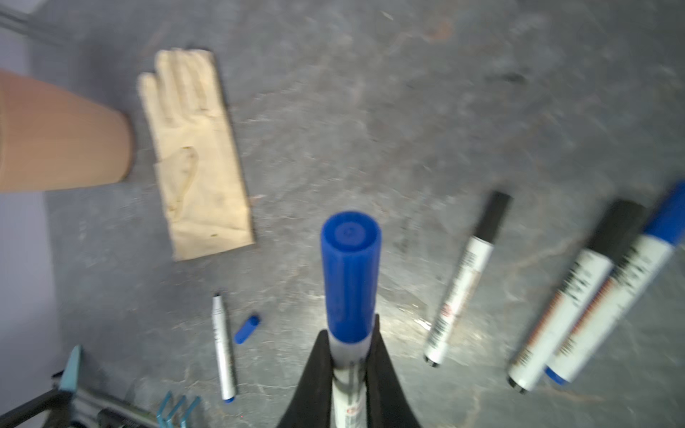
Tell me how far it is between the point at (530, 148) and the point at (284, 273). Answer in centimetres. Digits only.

24.0

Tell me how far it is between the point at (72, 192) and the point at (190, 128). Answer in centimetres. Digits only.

36.5

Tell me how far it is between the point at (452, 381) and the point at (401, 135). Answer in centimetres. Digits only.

19.5

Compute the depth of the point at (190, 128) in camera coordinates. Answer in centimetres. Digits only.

29.8

